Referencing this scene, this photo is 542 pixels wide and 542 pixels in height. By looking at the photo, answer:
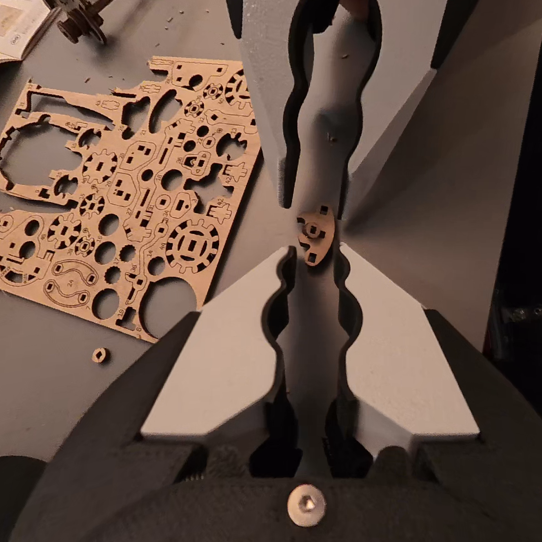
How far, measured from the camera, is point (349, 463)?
127mm

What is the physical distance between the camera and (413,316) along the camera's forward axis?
0.087 metres

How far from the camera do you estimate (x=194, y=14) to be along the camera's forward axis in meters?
0.233

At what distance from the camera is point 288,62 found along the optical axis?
12.1cm

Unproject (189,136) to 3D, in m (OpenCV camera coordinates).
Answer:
(-0.044, -0.076, 0.198)

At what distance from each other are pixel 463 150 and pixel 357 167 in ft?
0.208

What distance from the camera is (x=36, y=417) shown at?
0.181 metres

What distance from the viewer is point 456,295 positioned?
0.131 metres

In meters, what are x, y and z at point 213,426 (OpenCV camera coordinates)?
(-0.011, 0.031, 0.067)

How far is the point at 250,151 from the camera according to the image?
0.181m

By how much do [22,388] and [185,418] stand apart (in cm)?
16.4

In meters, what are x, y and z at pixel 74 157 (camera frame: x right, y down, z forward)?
(-0.119, -0.070, 0.227)

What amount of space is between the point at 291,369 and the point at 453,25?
5.53 inches

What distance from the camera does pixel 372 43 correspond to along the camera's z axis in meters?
0.181

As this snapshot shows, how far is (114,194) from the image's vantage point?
203mm
